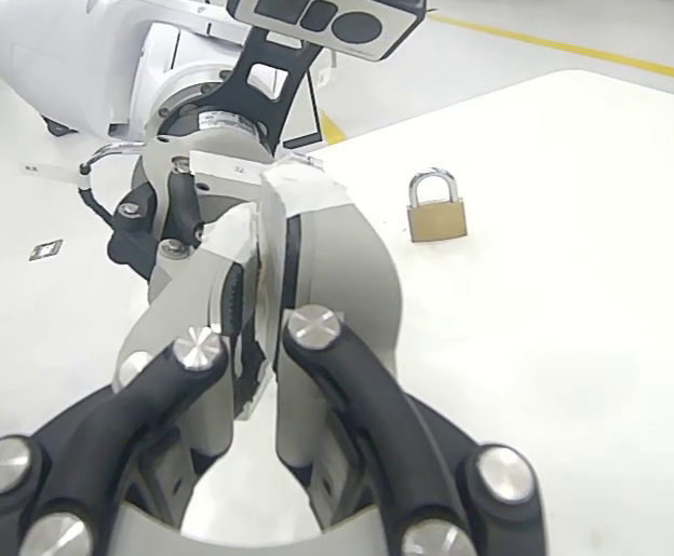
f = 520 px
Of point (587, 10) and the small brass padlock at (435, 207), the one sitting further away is point (587, 10).
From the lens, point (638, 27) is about 314 centimetres away.
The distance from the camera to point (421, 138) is 62 centimetres.
